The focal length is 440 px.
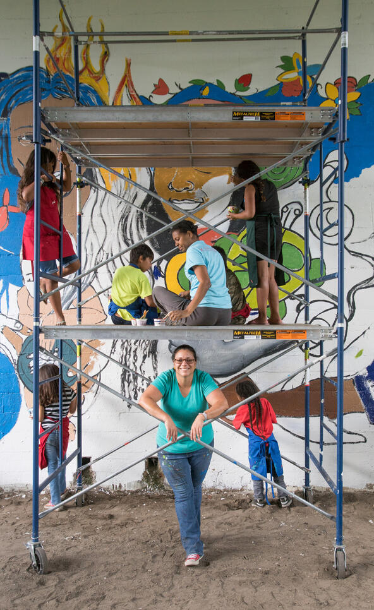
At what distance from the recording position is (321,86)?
4.75 metres

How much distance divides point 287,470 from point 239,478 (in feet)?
1.69

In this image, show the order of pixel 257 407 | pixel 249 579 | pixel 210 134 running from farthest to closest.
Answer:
pixel 257 407
pixel 210 134
pixel 249 579

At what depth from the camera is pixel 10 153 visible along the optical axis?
16.1 feet

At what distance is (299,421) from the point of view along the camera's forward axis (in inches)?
185

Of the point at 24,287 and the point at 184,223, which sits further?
the point at 24,287

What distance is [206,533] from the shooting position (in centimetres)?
383

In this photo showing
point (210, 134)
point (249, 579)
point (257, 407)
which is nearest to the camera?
point (249, 579)

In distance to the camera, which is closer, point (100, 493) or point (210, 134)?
point (210, 134)

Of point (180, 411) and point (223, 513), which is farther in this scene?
point (223, 513)

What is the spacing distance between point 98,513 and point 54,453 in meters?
0.73

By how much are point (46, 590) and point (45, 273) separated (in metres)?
2.26

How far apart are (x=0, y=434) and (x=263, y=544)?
2938mm

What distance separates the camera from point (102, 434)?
4.75m

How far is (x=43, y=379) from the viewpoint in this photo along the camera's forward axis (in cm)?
426

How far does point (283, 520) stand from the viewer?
4059 millimetres

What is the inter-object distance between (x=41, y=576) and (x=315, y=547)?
83.9 inches

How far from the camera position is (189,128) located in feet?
11.6

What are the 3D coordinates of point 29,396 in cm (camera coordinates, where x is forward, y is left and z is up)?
(481, 171, -99)

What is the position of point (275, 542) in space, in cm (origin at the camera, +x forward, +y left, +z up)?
(365, -73, -196)

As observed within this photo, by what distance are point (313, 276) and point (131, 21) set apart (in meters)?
3.42

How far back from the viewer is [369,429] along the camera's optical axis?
4.69 meters

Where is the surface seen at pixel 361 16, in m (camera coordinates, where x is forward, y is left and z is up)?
(4.73, -1.86, 3.09)
